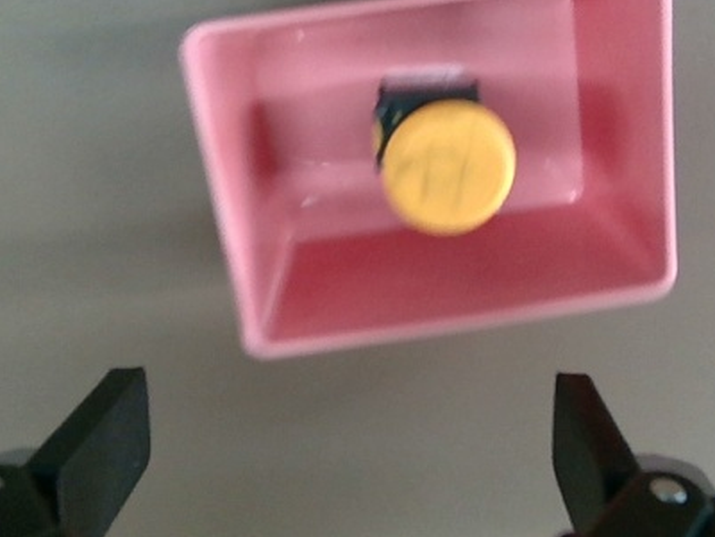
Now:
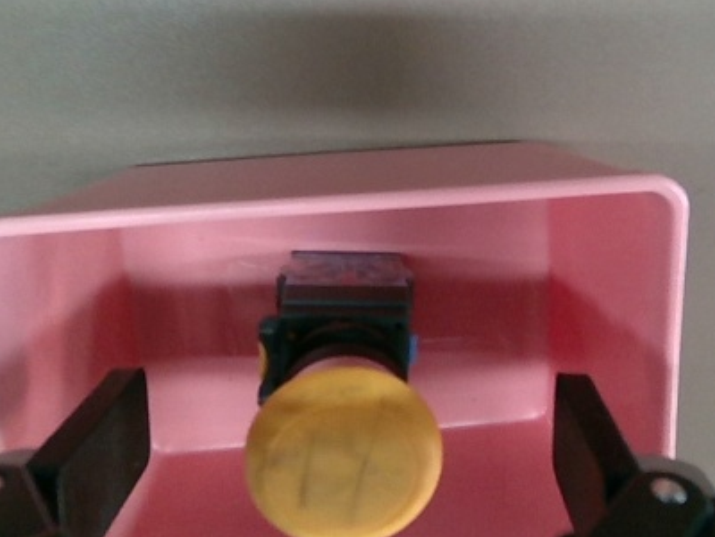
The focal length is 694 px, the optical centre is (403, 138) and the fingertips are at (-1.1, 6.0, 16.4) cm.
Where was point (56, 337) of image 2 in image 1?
[241, 125]
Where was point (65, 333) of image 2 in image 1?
[245, 124]
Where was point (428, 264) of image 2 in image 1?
[487, 80]
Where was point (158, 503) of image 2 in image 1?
[302, 267]
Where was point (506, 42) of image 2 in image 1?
out of view
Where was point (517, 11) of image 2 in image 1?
out of view
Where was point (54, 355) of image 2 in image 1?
[242, 138]
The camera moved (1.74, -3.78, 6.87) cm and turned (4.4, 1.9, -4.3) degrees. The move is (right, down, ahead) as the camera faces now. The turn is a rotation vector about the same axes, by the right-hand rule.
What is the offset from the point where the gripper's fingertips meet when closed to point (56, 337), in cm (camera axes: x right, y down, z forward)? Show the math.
Match in image 1: (241, 125)
Lens distortion: small
Corrected for the turn = (241, 125) rotated by (-4.4, -1.9, 4.3) degrees = (216, 165)
Parallax in y = 165 − 337 = -172 px
Pixels from centre = 165 − 138 = 27 px
Depth = (focal length × move down − pixels from centre × move ahead) ÷ parallax = (694 × (-3.78) − 27 × 6.87) ÷ (-172) = (-2623.32 − 185.49) ÷ (-172) = -2808.81 ÷ (-172) = 16.3 cm
Right of the camera = (x − centre x) × depth ÷ focal length = (56 − 403) × 16.3 ÷ 694 = -8.2 cm
Down from the camera = (y − centre y) × depth ÷ focal length = (337 − 138) × 16.3 ÷ 694 = 4.7 cm
From the fingertips = (right, down, depth) − fingertips = (-8.2, 4.7, 16.3) − (-1.1, 6.0, 16.4) = (-7.1, -1.3, -0.1) cm
Between the fingers? no
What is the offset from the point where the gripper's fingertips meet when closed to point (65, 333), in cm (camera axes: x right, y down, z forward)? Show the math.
Match in image 1: (245, 124)
Lens distortion: small
Corrected for the turn = (245, 124) rotated by (-4.4, -1.9, 4.3) degrees = (220, 165)
Parallax in y = 165 − 333 = -168 px
Pixels from centre = 165 − 138 = 27 px
Depth = (focal length × move down − pixels from centre × move ahead) ÷ parallax = (694 × (-3.78) − 27 × 6.87) ÷ (-168) = (-2623.32 − 185.49) ÷ (-168) = -2808.81 ÷ (-168) = 16.7 cm
Right of the camera = (x − centre x) × depth ÷ focal length = (65 − 403) × 16.7 ÷ 694 = -8.1 cm
Down from the camera = (y − centre y) × depth ÷ focal length = (333 − 138) × 16.7 ÷ 694 = 4.7 cm
From the fingertips = (right, down, depth) − fingertips = (-8.1, 4.7, 16.7) − (-1.1, 6.0, 16.4) = (-7.0, -1.3, 0.3) cm
Between the fingers? no
